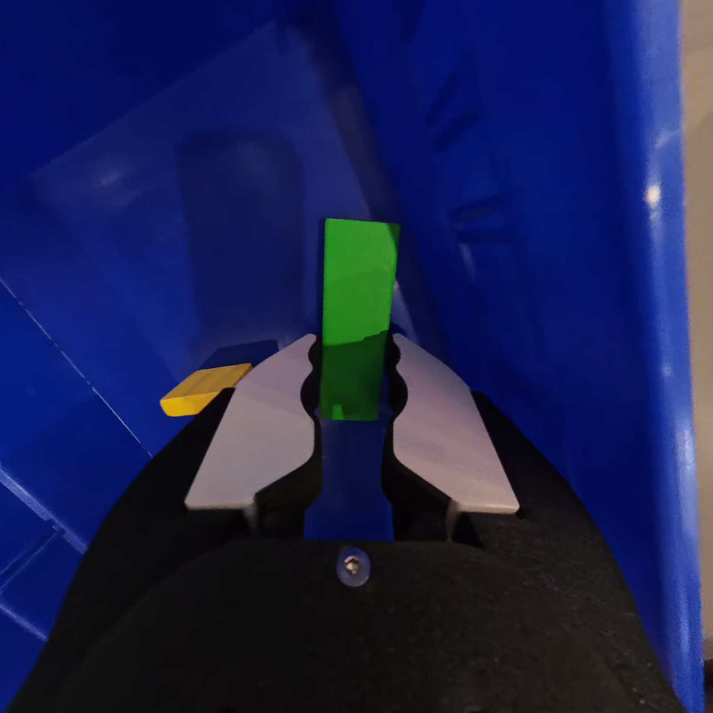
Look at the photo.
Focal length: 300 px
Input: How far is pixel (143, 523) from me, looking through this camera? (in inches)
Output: 2.3 inches.
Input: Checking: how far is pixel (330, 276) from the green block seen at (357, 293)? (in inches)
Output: 0.5 inches.
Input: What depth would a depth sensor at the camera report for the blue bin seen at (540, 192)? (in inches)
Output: 2.0 inches.
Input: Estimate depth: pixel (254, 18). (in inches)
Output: 4.0 inches.
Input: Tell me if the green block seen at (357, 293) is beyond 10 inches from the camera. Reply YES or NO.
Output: NO.
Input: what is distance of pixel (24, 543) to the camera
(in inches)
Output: 4.7 inches.
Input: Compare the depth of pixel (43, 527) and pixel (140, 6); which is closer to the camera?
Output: Pixel (140, 6).
